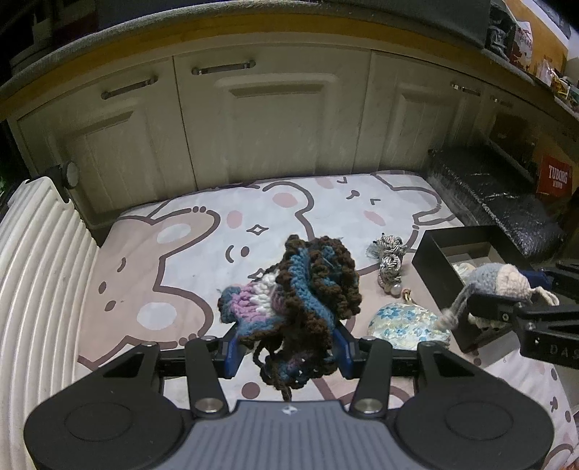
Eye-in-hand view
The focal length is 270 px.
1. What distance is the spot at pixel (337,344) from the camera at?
0.118 m, roughly.
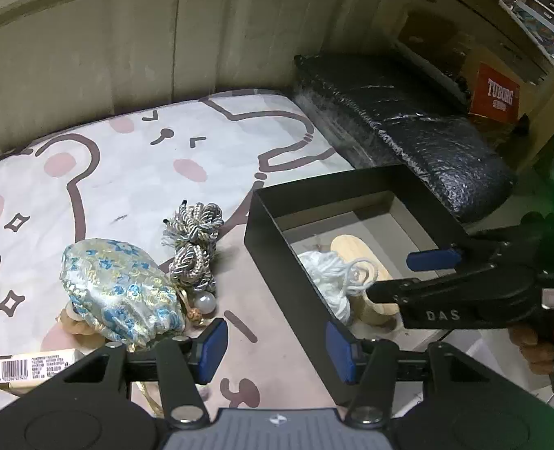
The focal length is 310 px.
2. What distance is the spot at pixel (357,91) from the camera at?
0.400 m, roughly.
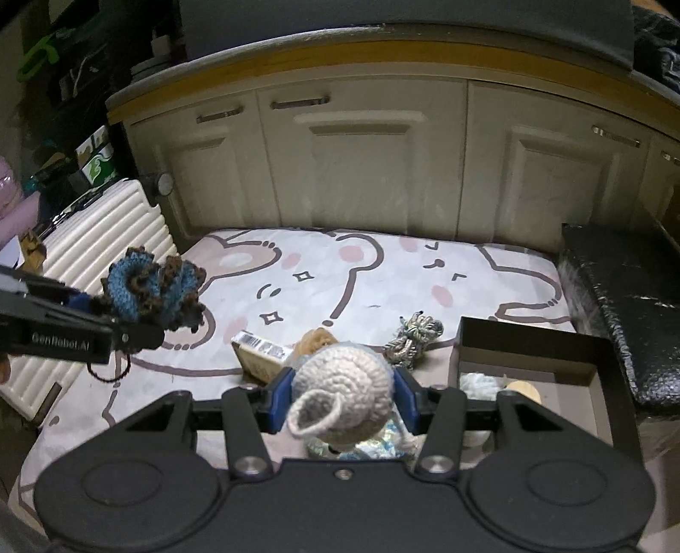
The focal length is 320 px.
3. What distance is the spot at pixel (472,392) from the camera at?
0.256 m, roughly.
